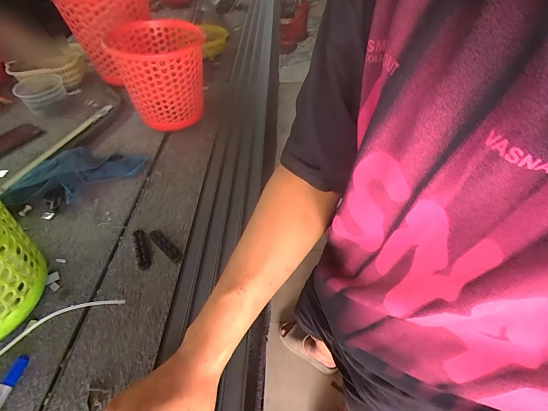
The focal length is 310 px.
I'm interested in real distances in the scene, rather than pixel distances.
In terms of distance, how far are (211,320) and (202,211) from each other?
0.824 ft

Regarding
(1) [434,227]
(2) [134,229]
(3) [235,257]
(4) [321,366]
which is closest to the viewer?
(1) [434,227]

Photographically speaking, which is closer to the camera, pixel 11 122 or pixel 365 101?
pixel 365 101

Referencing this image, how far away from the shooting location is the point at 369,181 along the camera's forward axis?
251 millimetres

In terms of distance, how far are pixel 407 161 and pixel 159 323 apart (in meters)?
0.38

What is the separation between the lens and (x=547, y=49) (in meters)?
0.14

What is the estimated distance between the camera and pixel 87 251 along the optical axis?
1.656ft

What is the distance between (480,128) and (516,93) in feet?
0.08

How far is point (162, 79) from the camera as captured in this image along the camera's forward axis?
60.3 centimetres

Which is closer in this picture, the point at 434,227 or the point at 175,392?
the point at 434,227

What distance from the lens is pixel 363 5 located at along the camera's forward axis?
223 millimetres

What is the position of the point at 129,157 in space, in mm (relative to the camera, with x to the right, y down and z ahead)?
(-312, -104, 659)

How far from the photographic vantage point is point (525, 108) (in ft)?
0.50

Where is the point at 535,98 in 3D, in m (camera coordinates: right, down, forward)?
(0.128, -0.052, 0.149)

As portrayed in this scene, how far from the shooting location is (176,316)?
419mm

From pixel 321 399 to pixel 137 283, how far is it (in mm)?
1098

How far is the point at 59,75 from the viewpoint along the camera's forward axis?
79.6 centimetres

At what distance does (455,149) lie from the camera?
7.49 inches

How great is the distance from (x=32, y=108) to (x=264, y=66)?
0.70m

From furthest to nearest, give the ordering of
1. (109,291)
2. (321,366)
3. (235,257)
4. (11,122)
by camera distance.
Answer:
(321,366), (11,122), (109,291), (235,257)

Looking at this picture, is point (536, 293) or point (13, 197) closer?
point (536, 293)

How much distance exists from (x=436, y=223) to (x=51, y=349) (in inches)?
18.78

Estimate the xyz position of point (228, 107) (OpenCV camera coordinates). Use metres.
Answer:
(-0.131, -0.286, 0.889)
